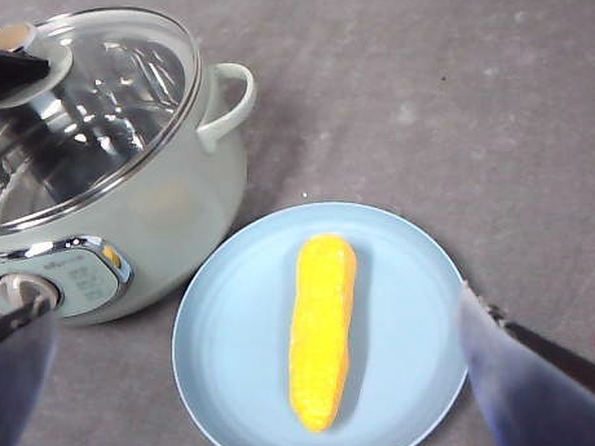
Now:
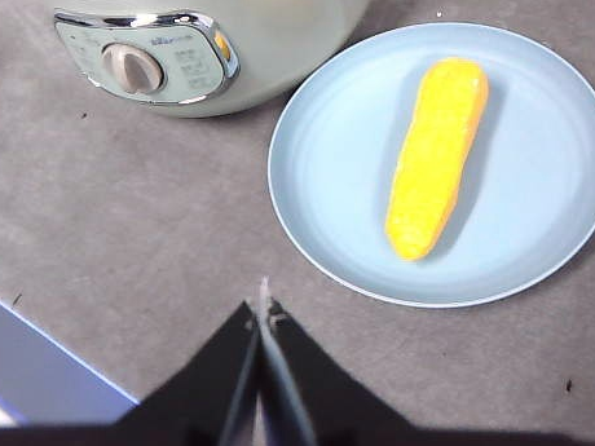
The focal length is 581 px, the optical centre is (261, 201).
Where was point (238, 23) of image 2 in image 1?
[126, 236]
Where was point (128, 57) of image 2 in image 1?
[23, 284]
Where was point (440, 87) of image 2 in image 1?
[313, 262]
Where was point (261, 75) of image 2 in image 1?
[155, 274]
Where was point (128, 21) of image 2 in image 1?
[22, 252]
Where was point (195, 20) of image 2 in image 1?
[85, 241]
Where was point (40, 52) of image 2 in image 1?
out of view
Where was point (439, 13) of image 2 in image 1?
[304, 194]
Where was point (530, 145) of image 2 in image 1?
[402, 299]
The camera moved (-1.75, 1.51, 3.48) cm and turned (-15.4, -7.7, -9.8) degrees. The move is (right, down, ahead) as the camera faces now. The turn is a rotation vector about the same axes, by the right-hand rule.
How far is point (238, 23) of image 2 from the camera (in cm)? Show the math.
In image 1: (126, 236)
Lens distortion: small
Corrected for the turn = (126, 236) rotated by (15.4, 7.7, 9.8) degrees = (214, 62)
Shift in y = 62 - 23 = 39 px
Pixels from centre = 62 - 201 = -139 px
Depth = (focal length * move down - pixels from centre * move ahead) / shift = (581 * 1.51 - (-139) * 3.48) / 39 = (877.31 - (-483.72)) / 39 = 1361.03 / 39 = 34.9 cm
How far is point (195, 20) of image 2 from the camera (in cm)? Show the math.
In image 1: (85, 241)
Lens distortion: small
Corrected for the turn = (85, 241) rotated by (15.4, 7.7, 9.8) degrees = (174, 61)
Shift in y = 61 - 20 = 41 px
Pixels from centre = 61 - 201 = -140 px
Depth = (focal length * move down - pixels from centre * move ahead) / shift = (581 * 1.51 - (-140) * 3.48) / 41 = (877.31 - (-487.2)) / 41 = 1364.51 / 41 = 33.3 cm
